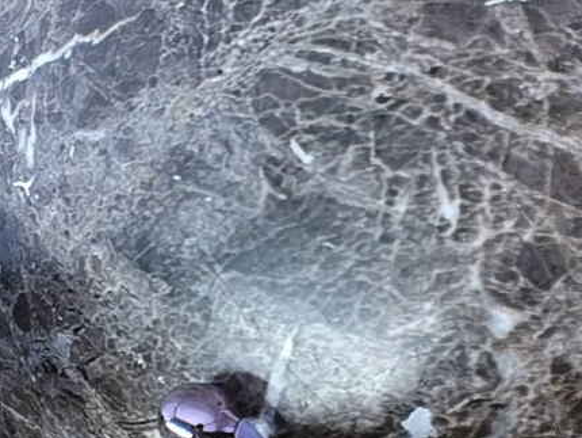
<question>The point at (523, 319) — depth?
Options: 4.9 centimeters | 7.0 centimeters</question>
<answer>7.0 centimeters</answer>
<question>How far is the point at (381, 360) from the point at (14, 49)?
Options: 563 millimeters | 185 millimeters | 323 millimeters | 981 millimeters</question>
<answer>185 millimeters</answer>
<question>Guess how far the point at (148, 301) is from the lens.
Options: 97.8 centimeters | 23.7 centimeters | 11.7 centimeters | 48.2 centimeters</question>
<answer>11.7 centimeters</answer>
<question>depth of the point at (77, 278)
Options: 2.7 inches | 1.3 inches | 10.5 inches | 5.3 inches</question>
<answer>5.3 inches</answer>
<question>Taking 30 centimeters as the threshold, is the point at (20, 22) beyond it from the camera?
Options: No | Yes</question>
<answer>No</answer>
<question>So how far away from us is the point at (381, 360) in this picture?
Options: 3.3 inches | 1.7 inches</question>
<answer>3.3 inches</answer>
